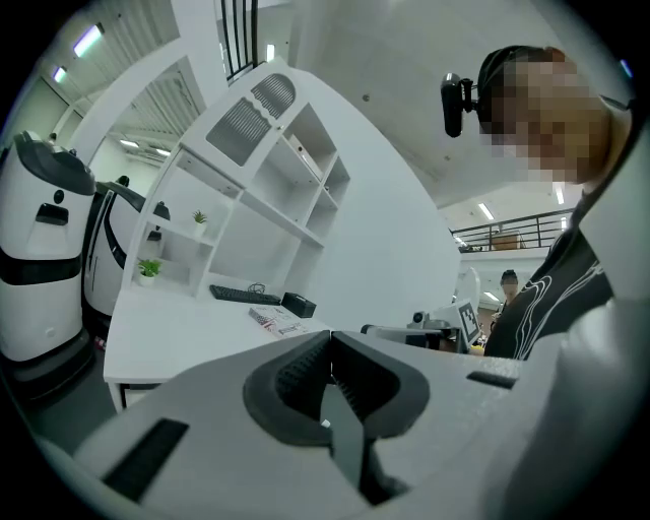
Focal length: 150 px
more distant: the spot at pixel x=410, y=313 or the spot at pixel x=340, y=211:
The spot at pixel x=410, y=313.
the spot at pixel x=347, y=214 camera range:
119 cm.
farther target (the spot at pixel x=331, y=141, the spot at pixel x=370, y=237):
The spot at pixel x=370, y=237.
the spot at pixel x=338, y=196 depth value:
116 cm.
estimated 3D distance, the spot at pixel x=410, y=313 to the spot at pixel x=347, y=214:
122 cm.
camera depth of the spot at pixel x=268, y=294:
105 cm.
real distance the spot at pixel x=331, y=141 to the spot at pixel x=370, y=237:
79 cm.
